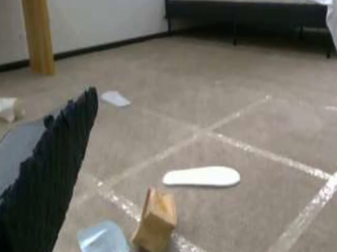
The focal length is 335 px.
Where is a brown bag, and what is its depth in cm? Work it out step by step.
Location: (156, 220)
Edge pixels: (141, 217), (174, 228)
Size in pixels = √((174 - 141)² + (228 - 217)²) = 35 px
Real size ≈ 8.6 cm
Distance from the camera = focal length × real size / size in pixels = 335 × 8.6 / 35 = 82.3 cm
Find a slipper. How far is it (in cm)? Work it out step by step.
Location: (201, 176)
Edge pixels: (163, 176), (240, 176)
Size in pixels = 240 - 163 = 77 px
Real size ≈ 26.8 cm
Distance from the camera = focal length × real size / size in pixels = 335 × 26.8 / 77 = 116.6 cm
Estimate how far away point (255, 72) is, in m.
2.376
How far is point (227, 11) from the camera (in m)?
3.274
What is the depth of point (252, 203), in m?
1.031
